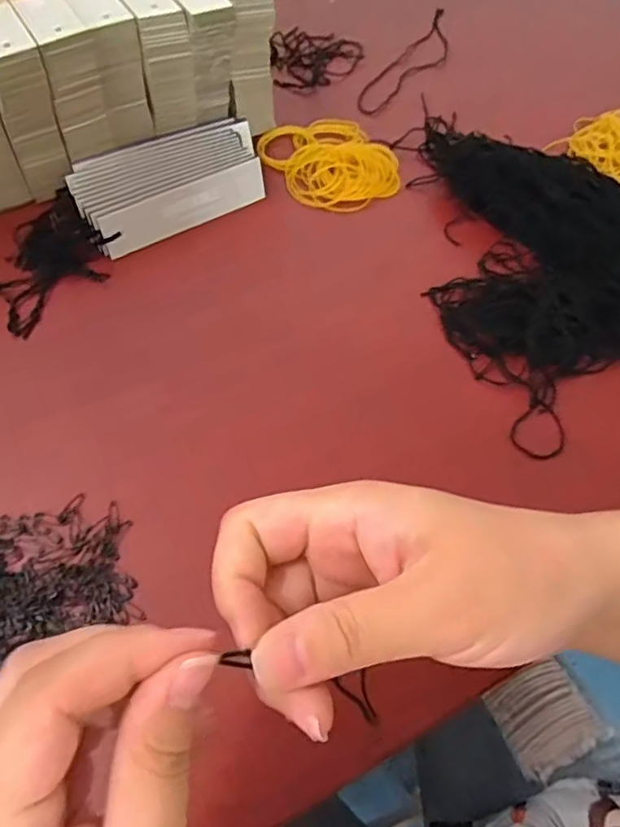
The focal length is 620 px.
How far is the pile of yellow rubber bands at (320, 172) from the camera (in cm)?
49.0
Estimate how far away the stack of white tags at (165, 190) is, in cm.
45.1
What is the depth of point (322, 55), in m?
0.57
